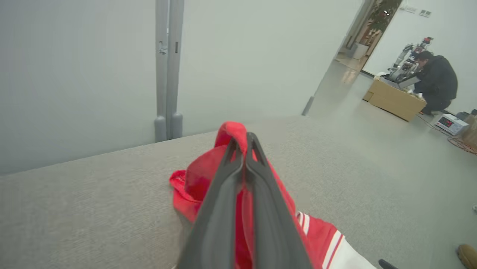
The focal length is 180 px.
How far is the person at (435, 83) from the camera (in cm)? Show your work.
Actual span ≈ 77.9 cm
Endpoints: (435, 55), (435, 111)
Span in the image = 111 - 55 = 56 px
Depth = focal length · actual span / span in the image = 180 · 77.9 / 56 = 250.4 cm
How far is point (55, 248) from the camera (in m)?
0.203
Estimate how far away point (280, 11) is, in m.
0.683
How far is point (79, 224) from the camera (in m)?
0.230
